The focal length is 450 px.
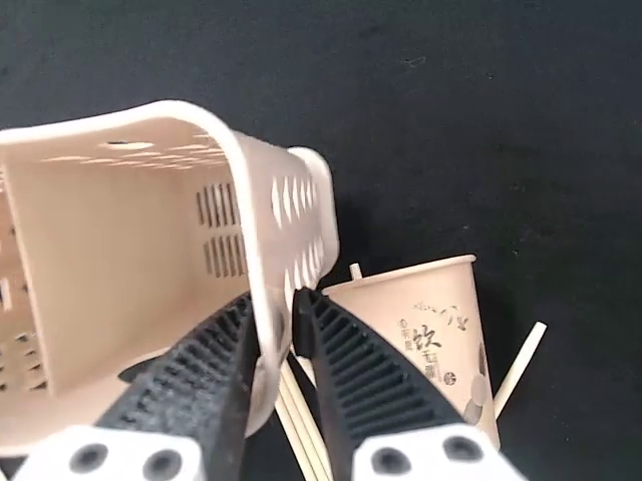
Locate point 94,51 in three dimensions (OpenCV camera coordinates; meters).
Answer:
(-0.154, -0.128, 0.319)

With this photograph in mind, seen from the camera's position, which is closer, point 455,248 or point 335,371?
point 335,371

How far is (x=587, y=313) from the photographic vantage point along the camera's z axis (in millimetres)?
222

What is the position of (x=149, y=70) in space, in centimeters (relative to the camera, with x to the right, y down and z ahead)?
(-11.0, -11.0, 30.6)

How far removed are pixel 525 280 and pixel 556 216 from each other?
36 millimetres

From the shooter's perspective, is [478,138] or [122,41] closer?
[478,138]

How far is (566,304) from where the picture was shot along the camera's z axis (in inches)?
8.85

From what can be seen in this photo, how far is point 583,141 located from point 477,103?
0.06m

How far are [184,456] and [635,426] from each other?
0.22m

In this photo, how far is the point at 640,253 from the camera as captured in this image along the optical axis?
22.0 cm

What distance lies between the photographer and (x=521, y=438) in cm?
22.1

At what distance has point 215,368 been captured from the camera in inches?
3.95

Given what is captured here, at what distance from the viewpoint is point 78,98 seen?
1.037 ft

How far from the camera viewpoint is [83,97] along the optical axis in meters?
0.32

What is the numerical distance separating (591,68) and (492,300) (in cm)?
13.2

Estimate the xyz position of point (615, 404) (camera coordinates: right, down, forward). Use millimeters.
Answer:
(141, 80, 214)

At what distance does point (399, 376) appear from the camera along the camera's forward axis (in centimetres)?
9.8

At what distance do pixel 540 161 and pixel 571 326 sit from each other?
84 millimetres

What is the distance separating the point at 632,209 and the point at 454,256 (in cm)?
8.7

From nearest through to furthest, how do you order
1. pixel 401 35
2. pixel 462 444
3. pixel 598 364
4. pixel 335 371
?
pixel 462 444, pixel 335 371, pixel 598 364, pixel 401 35

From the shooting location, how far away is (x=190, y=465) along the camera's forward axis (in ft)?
0.24

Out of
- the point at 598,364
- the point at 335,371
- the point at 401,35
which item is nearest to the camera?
the point at 335,371

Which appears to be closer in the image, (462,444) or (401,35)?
(462,444)
